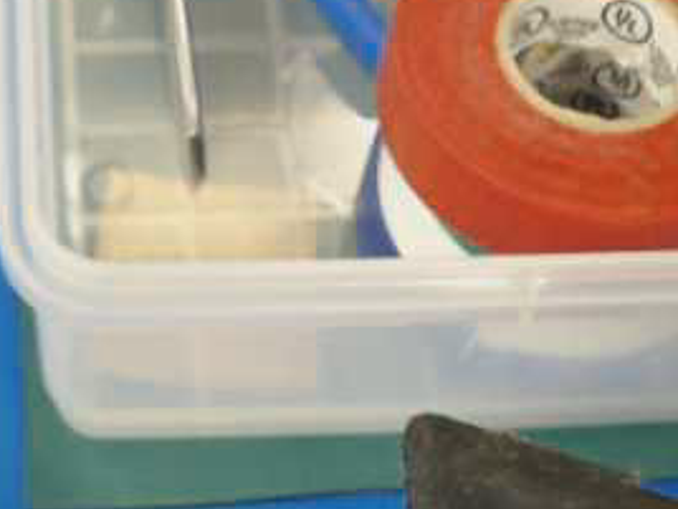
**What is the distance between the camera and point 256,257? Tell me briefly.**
368 millimetres, roughly.

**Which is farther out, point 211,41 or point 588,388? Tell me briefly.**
Point 211,41, by depth.

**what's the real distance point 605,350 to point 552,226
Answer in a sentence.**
That's roughly 42 millimetres.

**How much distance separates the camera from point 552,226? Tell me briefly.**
About 298 millimetres.

